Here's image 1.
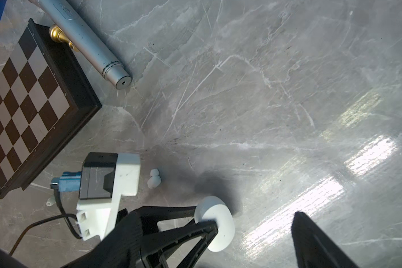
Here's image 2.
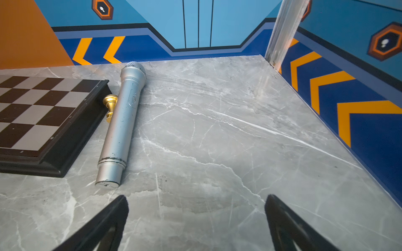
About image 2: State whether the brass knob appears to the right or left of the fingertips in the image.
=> left
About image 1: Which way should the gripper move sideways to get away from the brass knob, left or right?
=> right
